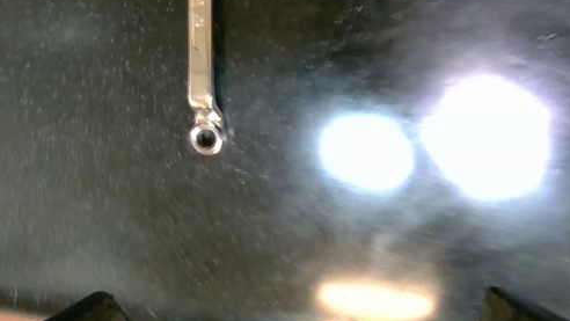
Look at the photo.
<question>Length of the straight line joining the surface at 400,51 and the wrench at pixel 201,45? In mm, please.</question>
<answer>107</answer>
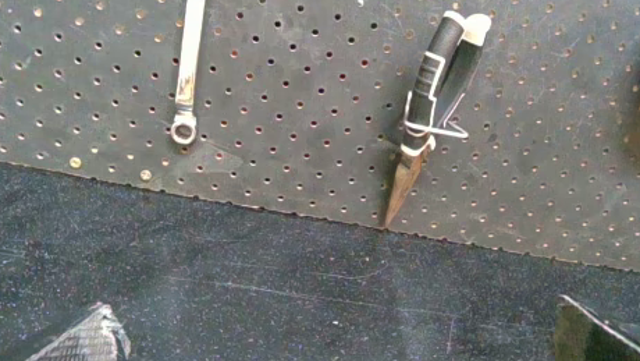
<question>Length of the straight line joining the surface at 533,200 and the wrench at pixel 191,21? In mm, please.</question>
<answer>300</answer>
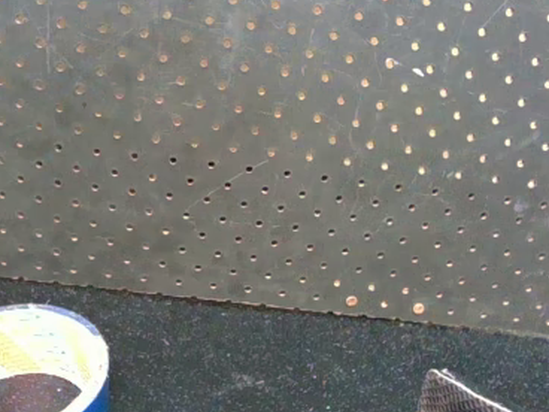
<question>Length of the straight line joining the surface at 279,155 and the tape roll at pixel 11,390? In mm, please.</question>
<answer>222</answer>
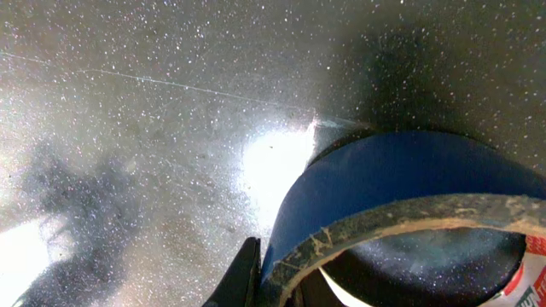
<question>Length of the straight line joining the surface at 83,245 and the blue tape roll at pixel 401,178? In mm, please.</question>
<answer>218</answer>
